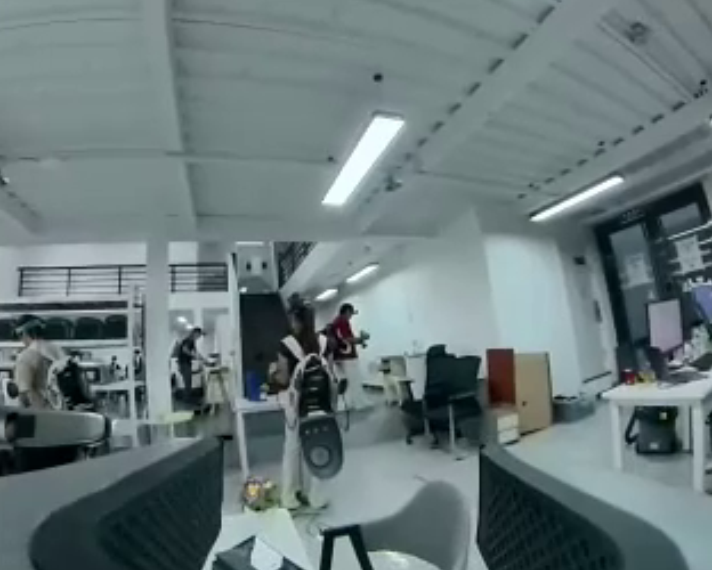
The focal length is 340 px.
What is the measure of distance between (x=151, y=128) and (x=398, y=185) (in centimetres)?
201.7

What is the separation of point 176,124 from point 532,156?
325.7 centimetres

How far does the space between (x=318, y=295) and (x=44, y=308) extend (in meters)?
4.015

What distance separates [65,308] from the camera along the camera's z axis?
9.826 ft

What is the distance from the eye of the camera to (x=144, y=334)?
338.4cm

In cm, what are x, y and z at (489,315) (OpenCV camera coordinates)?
(160.0, 37.1, 398.6)

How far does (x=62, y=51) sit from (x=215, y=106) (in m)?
1.038

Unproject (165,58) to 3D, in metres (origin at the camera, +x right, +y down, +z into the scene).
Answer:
(-0.966, -1.161, 1.422)

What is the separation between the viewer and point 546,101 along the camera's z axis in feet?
7.758

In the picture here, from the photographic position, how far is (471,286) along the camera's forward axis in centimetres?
425.7

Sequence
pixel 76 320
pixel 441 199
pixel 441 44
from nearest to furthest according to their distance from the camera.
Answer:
pixel 441 44 → pixel 76 320 → pixel 441 199

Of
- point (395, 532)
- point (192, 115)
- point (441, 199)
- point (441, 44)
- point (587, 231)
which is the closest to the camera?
point (395, 532)

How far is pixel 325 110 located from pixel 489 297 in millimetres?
2830

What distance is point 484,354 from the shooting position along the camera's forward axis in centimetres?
404.6

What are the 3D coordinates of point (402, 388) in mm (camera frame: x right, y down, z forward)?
(634, 1401, 4527)

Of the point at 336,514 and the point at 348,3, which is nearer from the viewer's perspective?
the point at 348,3

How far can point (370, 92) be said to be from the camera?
219.5 centimetres

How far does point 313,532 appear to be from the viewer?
2027 millimetres

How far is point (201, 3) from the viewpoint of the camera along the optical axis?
1.335 metres

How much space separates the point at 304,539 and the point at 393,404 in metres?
3.145

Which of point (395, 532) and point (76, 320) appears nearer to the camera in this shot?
point (395, 532)

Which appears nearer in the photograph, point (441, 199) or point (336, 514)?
point (336, 514)

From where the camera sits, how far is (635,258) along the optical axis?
4.260 m
